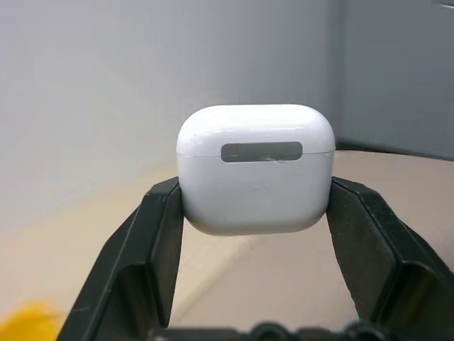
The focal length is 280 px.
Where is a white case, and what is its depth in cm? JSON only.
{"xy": [255, 168], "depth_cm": 8.5}
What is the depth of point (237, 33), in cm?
85.4
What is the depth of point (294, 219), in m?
0.090
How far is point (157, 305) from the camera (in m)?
0.066
